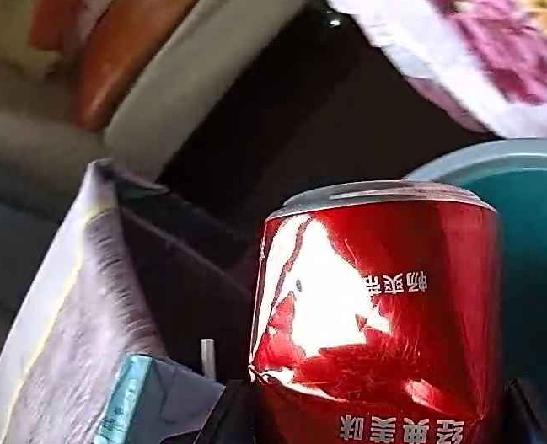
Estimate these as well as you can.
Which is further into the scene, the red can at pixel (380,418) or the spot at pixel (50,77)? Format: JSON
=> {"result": "spot at pixel (50,77)"}
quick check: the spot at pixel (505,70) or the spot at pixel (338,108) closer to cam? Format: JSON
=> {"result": "spot at pixel (505,70)"}
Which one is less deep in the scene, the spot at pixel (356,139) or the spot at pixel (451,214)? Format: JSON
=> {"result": "spot at pixel (451,214)"}
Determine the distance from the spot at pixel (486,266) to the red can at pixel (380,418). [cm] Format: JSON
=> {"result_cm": 4}
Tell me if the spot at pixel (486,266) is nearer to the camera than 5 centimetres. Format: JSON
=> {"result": false}
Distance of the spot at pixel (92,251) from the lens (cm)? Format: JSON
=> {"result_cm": 43}
